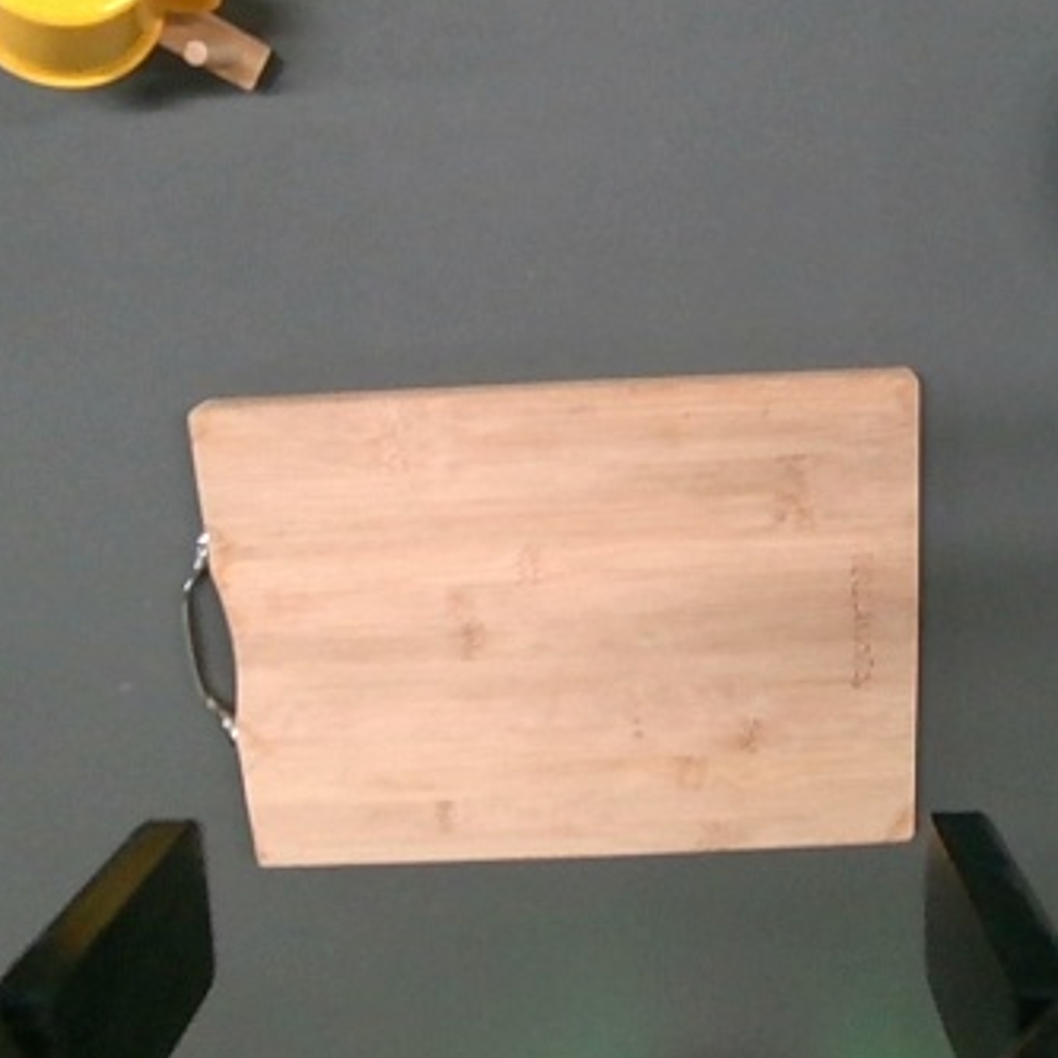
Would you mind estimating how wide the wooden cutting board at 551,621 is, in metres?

Around 0.324 metres, I'd say.

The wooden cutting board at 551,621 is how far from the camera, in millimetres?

It's 583 millimetres away.

